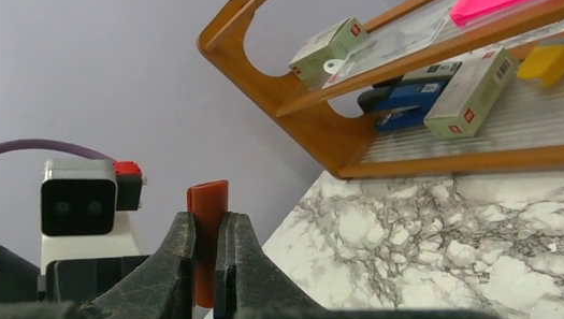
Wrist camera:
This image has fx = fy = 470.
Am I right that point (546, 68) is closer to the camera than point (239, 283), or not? no
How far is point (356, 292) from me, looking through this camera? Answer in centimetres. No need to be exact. Roughly 52 cm from the viewpoint.
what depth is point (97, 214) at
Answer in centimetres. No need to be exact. Roughly 26 cm.
